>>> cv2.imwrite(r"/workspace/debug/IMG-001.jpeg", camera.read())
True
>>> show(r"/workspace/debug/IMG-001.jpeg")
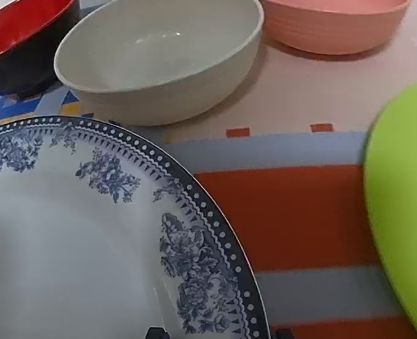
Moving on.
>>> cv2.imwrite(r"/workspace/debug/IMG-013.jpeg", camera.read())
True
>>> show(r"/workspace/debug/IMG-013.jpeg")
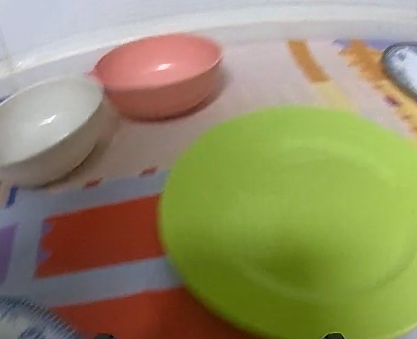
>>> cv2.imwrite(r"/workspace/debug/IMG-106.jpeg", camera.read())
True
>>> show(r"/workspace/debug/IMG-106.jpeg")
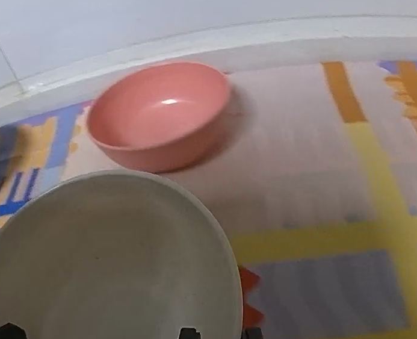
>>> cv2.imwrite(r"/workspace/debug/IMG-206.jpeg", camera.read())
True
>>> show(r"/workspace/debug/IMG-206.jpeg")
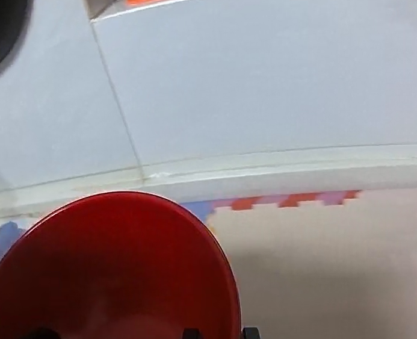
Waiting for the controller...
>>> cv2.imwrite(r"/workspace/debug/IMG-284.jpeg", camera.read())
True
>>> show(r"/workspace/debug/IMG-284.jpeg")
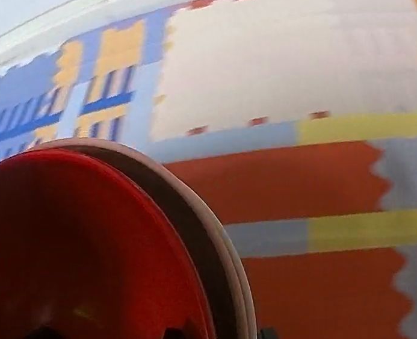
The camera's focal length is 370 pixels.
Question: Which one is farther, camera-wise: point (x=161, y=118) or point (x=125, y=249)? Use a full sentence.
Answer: In this photo, of point (x=161, y=118) and point (x=125, y=249), the more distant one is point (x=161, y=118).

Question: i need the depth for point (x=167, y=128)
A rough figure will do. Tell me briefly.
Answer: The scene depth at point (x=167, y=128) is 32 centimetres.

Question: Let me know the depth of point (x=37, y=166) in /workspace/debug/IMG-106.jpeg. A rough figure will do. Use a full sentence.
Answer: The estimated depth of point (x=37, y=166) in /workspace/debug/IMG-106.jpeg from the camera is 38 centimetres.

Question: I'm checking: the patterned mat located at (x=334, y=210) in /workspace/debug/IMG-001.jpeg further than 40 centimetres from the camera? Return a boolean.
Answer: False

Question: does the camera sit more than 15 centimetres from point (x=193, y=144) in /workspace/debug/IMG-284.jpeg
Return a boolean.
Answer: True

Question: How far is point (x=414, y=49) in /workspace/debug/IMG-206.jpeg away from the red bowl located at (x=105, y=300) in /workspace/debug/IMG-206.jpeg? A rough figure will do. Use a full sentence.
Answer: The actual distance between point (x=414, y=49) in /workspace/debug/IMG-206.jpeg and the red bowl located at (x=105, y=300) in /workspace/debug/IMG-206.jpeg is close to 36 centimetres.

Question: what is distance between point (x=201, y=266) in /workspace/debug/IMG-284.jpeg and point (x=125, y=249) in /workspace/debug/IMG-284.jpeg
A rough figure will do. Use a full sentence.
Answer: Point (x=201, y=266) in /workspace/debug/IMG-284.jpeg and point (x=125, y=249) in /workspace/debug/IMG-284.jpeg sit about 5 centimetres from each other.

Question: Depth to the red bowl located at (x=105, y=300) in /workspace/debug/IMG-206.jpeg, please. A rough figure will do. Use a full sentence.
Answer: The photo places the red bowl located at (x=105, y=300) in /workspace/debug/IMG-206.jpeg at a depth of 17 centimetres.

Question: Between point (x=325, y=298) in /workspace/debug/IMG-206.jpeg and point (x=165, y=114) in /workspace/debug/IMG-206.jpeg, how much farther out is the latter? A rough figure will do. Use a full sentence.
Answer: From the viewpoint, point (x=165, y=114) in /workspace/debug/IMG-206.jpeg is farther than point (x=325, y=298) in /workspace/debug/IMG-206.jpeg by approximately 8 centimetres.

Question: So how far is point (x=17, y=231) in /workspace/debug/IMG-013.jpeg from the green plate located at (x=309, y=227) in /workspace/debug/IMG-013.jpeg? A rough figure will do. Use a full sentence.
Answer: A straight line from point (x=17, y=231) in /workspace/debug/IMG-013.jpeg to the green plate located at (x=309, y=227) in /workspace/debug/IMG-013.jpeg would be 23 centimetres long.

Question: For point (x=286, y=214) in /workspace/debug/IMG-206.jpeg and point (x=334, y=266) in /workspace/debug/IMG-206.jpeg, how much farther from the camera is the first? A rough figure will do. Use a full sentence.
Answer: The camera's distance to point (x=286, y=214) in /workspace/debug/IMG-206.jpeg is greater than its distance to point (x=334, y=266) in /workspace/debug/IMG-206.jpeg by 6 centimetres.

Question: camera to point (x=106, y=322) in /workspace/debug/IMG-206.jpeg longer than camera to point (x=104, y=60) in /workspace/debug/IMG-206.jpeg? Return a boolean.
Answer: False

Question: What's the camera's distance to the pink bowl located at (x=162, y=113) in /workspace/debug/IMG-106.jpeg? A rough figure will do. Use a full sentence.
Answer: The pink bowl located at (x=162, y=113) in /workspace/debug/IMG-106.jpeg has a depth from the camera of 36 centimetres.

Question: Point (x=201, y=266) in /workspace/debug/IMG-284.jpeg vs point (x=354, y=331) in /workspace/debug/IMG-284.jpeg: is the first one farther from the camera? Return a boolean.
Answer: False

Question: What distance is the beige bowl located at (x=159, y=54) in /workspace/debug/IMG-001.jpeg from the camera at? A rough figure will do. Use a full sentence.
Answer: Along the camera's viewing axis, the beige bowl located at (x=159, y=54) in /workspace/debug/IMG-001.jpeg is 26 centimetres out.

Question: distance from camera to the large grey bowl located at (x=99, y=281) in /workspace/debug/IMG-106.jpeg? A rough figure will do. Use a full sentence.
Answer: The large grey bowl located at (x=99, y=281) in /workspace/debug/IMG-106.jpeg is at a depth of 18 centimetres.

